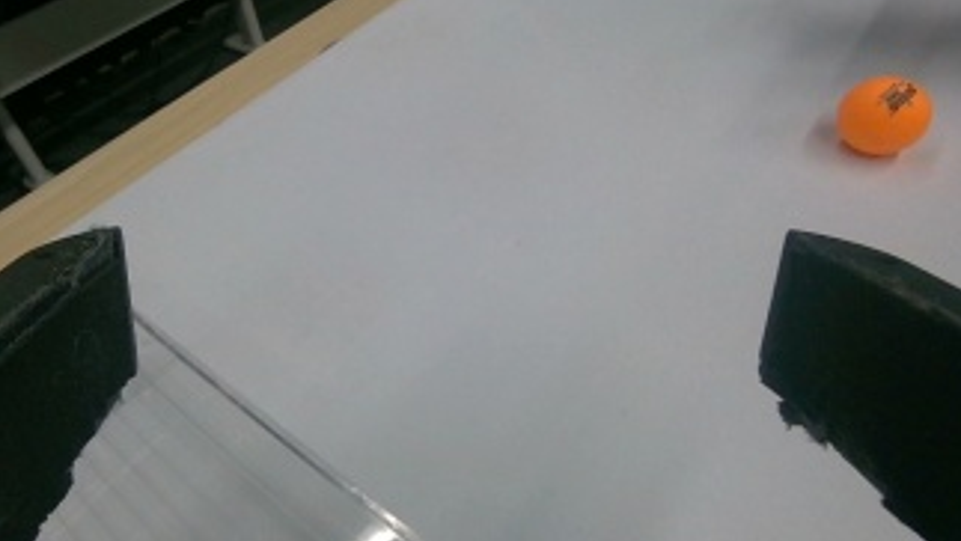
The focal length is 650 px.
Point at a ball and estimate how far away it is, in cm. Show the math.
Pixel: (885, 114)
Edges: (885, 75), (885, 156)
Size in the image = 156 - 75 = 81 px
True size ≈ 4.1 cm
Depth = focal length × true size / size in the image = 650 × 4.1 / 81 = 32.9 cm
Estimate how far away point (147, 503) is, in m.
0.261
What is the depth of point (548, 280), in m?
0.318
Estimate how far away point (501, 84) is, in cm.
45.4
